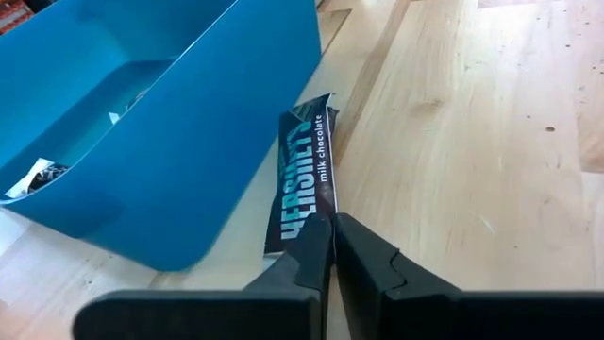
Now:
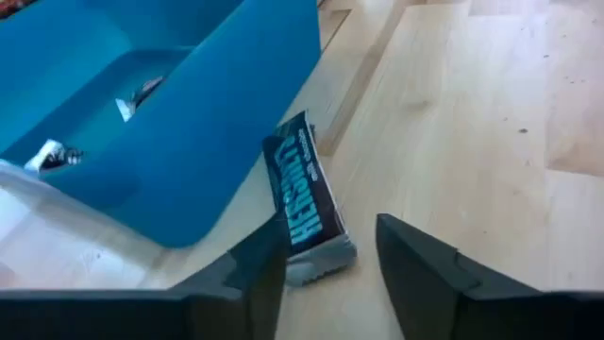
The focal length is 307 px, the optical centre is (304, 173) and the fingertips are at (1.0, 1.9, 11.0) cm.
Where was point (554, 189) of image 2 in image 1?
[593, 194]
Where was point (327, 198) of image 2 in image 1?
[331, 205]
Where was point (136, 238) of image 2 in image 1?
[127, 262]
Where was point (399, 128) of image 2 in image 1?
[410, 131]
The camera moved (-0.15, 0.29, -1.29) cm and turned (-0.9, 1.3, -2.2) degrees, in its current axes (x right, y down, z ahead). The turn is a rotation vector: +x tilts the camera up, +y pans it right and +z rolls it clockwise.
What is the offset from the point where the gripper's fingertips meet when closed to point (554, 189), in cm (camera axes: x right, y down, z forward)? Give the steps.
Same point in image 1: (593, 194)
Lens distortion: small
With the camera's turn undone = (593, 194) rotated by (0.9, -1.3, 2.2) degrees = (579, 199)
Shift in x = 579 - 554 = 25 px
Pixels from centre = 579 - 304 = 275 px
Depth = (focal length · move right - pixels from centre · move ahead) / shift = (307 · (-0.15) - 275 · (-1.29)) / 25 = (-46.05 - (-354.75)) / 25 = 308.7 / 25 = 12.3 cm
Right of the camera = (x - centre x) · depth / focal length = (554 - 304) · 12.3 / 307 = 10.0 cm
Down from the camera = (y - centre y) · depth / focal length = (189 - 173) · 12.3 / 307 = 0.6 cm
Offset = (right, down, depth) - fingertips = (10.0, 0.6, 12.3) - (1.0, 1.9, 11.0) = (9.0, -1.3, 1.3) cm
Between the fingers? no
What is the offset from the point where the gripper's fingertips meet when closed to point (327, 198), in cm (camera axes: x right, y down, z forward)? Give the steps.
Same point in image 1: (331, 205)
Lens distortion: small
With the camera's turn undone = (331, 205) rotated by (0.9, -1.3, 2.2) degrees = (323, 201)
Shift in x = 323 - 327 = -4 px, too small to triangulate
Estimated depth ≈ 12.4 cm
Right of the camera = (x - centre x) · depth / focal length = (327 - 304) · 12.4 / 307 = 0.9 cm
Down from the camera = (y - centre y) · depth / focal length = (198 - 173) · 12.4 / 307 = 1.0 cm
Offset = (right, down, depth) - fingertips = (0.9, 1.0, 12.4) - (1.0, 1.9, 11.0) = (-0.1, -0.9, 1.4) cm
Between the fingers? no
